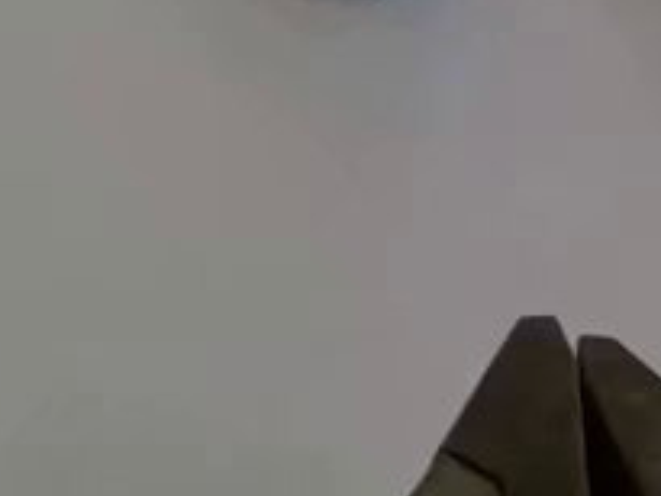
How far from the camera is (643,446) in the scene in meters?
0.076

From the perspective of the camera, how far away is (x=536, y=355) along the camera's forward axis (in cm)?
9.5

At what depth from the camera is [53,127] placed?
26.8cm

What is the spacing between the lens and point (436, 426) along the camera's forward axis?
24.9 cm

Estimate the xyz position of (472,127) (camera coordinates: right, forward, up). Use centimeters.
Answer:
(3.7, 26.3, 3.1)

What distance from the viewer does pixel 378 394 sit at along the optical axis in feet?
0.817

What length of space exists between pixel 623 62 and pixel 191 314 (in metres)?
0.126

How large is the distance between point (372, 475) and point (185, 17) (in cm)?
12.4

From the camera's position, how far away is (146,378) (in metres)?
0.253

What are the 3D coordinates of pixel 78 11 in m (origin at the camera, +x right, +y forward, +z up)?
(-0.063, 0.274, 0.060)

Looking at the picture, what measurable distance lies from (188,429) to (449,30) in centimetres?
11.8

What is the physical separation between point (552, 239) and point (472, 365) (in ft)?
0.122

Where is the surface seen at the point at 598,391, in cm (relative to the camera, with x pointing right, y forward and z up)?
(2.3, 8.7, -1.2)

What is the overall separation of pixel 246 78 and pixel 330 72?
21 millimetres

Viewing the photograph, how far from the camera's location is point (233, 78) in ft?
0.880

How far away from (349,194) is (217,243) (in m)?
0.034

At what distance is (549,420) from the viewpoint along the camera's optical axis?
8.1 cm

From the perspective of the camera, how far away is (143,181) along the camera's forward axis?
264 mm
